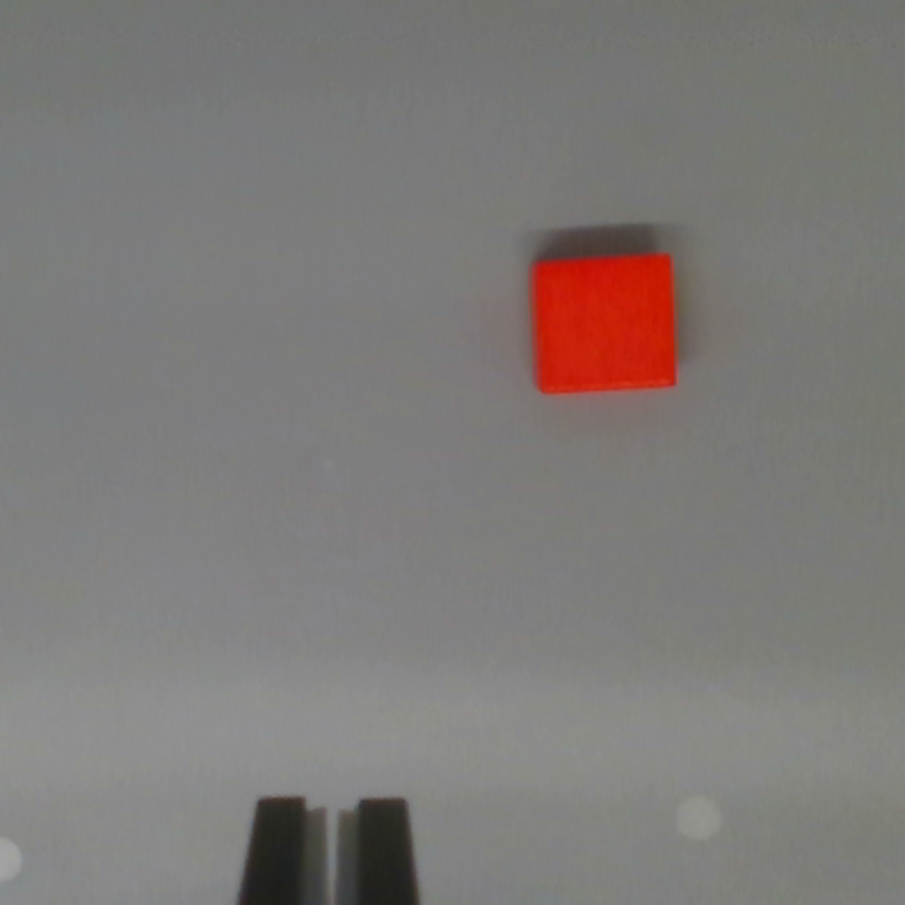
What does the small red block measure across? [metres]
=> The small red block is approximately 0.047 m in width.
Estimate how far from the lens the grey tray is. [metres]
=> The grey tray has a depth from the camera of 0.485 m.
